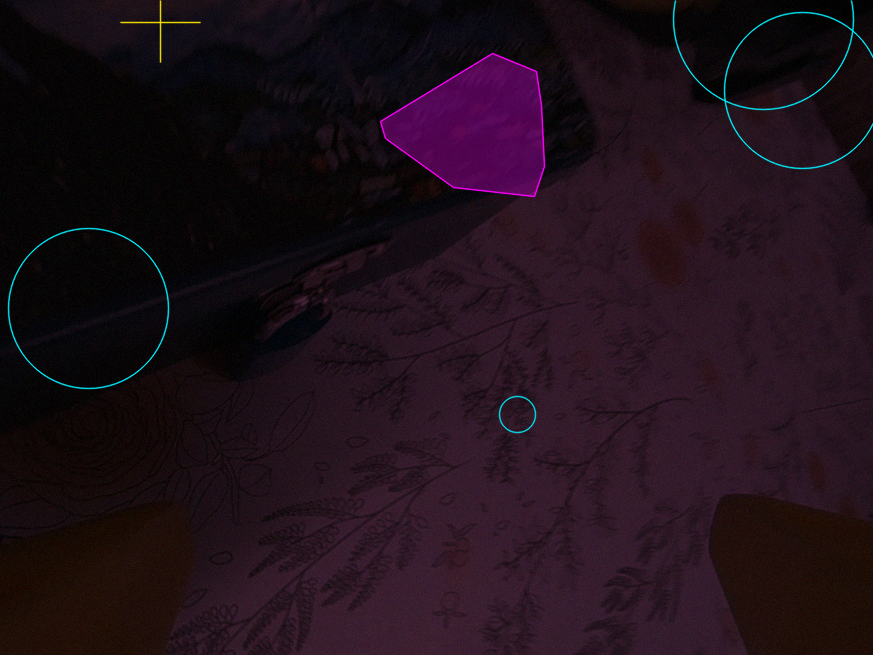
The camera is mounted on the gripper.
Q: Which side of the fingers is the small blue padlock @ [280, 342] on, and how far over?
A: 4.1 cm left
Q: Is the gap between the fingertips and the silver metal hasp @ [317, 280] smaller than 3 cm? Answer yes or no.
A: no
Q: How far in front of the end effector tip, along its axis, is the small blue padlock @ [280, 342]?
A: roughly 4.5 cm
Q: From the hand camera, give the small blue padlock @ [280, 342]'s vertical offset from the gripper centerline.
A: 1.2 cm up
